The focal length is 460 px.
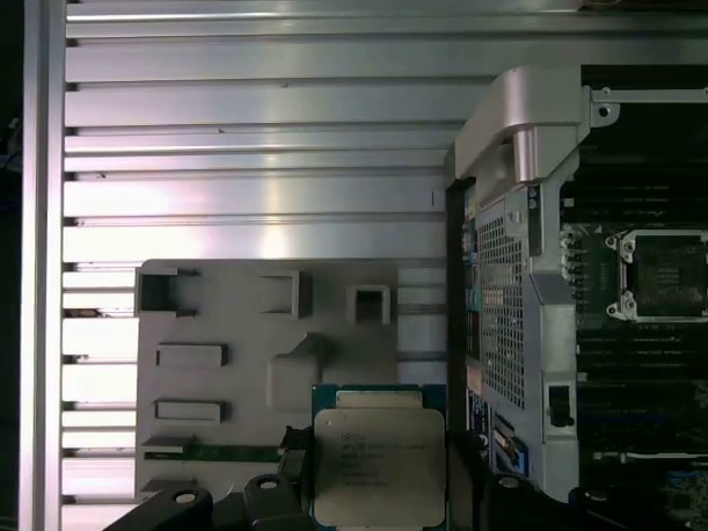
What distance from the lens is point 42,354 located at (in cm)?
39.2

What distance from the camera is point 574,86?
0.740ft

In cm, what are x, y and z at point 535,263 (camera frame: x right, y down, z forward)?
(9.4, -0.1, 23.7)

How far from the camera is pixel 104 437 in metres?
0.387

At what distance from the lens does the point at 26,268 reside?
0.393 metres

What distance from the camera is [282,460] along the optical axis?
0.125m

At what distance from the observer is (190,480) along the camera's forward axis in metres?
0.377

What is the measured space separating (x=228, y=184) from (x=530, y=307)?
27.1cm

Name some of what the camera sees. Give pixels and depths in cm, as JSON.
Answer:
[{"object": "cpu", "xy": [379, 463], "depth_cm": 14.3}]

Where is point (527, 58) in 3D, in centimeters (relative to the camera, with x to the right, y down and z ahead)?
(15.2, -18.0, 39.9)

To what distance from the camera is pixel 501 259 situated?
0.936 feet

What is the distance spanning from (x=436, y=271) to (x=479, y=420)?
0.126 meters

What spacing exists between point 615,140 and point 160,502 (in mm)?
348

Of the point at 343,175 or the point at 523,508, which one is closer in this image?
the point at 523,508

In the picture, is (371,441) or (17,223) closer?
(371,441)

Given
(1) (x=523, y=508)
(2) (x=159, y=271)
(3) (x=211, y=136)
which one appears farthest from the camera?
(3) (x=211, y=136)

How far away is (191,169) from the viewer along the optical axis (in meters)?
0.397

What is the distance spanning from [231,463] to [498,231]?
27.0cm
